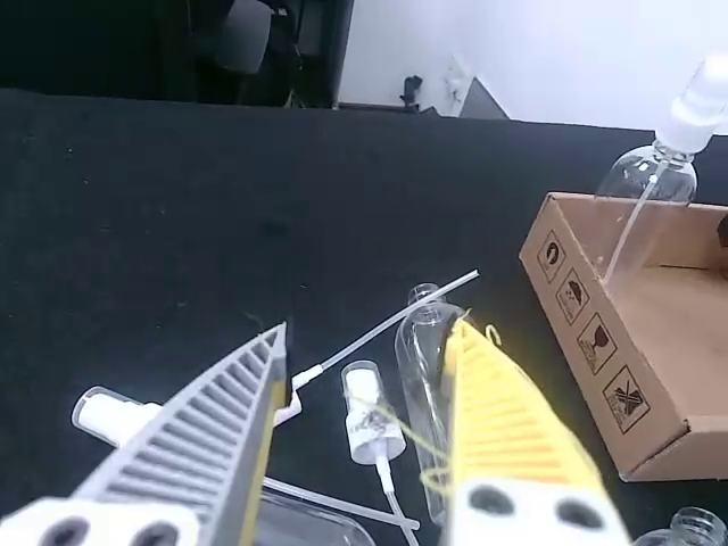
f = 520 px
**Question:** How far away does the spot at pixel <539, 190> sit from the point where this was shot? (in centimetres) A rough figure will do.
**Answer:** 44 centimetres.

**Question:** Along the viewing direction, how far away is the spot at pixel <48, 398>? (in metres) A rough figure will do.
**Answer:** 0.23 metres.

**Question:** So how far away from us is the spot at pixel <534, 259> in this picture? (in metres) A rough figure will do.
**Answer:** 0.35 metres.

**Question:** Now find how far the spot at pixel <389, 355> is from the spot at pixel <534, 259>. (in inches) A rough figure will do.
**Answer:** 5 inches.

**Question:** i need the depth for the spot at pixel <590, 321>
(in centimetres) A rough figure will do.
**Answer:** 28 centimetres.

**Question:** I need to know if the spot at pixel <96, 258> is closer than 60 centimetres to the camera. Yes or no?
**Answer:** Yes.

